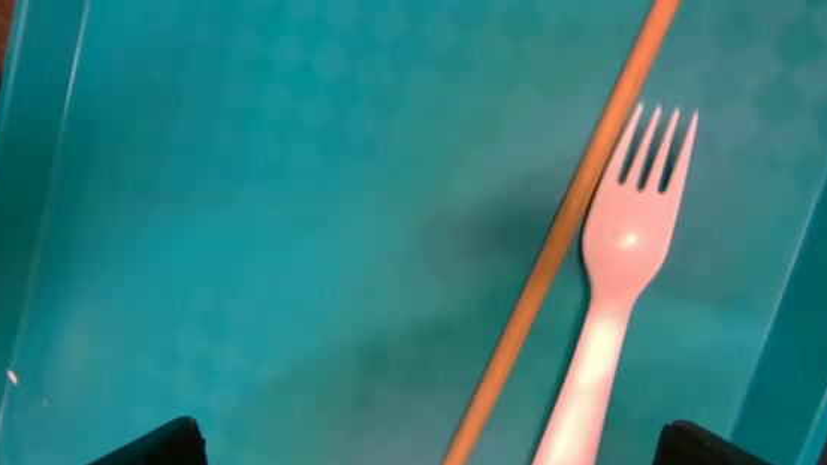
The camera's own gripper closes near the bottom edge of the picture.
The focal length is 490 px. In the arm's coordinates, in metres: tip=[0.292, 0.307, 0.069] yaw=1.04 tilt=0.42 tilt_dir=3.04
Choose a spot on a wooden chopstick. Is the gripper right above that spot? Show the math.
Wooden chopstick: at (557, 256)
Spot straight below the gripper: (470, 358)
Offset right in the picture ≈ 0.028 m
Offset up in the picture ≈ 0.036 m
Picture right, in the arm's axes = (cos(yaw), sin(yaw)) = (cos(1.04), sin(1.04)) = (0.506, 0.862)
Picture up, in the arm's axes = (-sin(yaw), cos(yaw)) = (-0.862, 0.506)
Move = offset right · picture right + offset up · picture up = 0.028 · (0.506, 0.862) + 0.036 · (-0.862, 0.506) = (-0.017, 0.042) m
New position = tip + move = (0.292, 0.307) + (-0.017, 0.042) = (0.275, 0.349) m
Length of the move = √((-0.017)² + 0.042²) = 0.045 m
Lined up (within 0.02 m)? 0.045 ≥ 0.02, so no
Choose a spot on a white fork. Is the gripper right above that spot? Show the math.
White fork: at (613, 299)
Spot straight below the gripper: (470, 358)
Offset right in the picture ≈ 0.045 m
Offset up in the picture ≈ 0.023 m
Picture right, in the arm's axes = (cos(yaw), sin(yaw)) = (cos(1.04), sin(1.04)) = (0.506, 0.862)
Picture up, in the arm's axes = (-sin(yaw), cos(yaw)) = (-0.862, 0.506)
Move = offset right · picture right + offset up · picture up = 0.045 · (0.506, 0.862) + 0.023 · (-0.862, 0.506) = (0.003, 0.050) m
New position = tip + move = (0.292, 0.307) + (0.003, 0.050) = (0.295, 0.357) m
Length of the move = √(0.003² + 0.050²) = 0.050 m
Lined up (within 0.02 m)? 0.050 ≥ 0.02, so no
